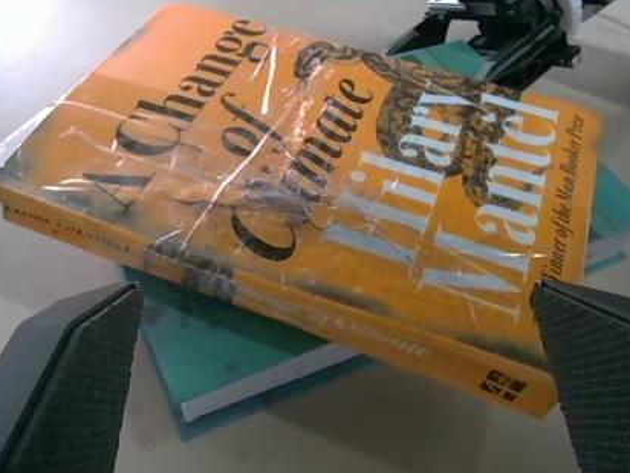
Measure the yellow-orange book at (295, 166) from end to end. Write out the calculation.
True size ≈ 22.6 cm
Edges: (76, 87), (582, 270)
Apparent size = sqrt((582 - 76)^2 + (270 - 87)^2) = 538 px
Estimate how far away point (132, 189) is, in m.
0.236
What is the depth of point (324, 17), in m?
0.433
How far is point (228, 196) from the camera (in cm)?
23.4
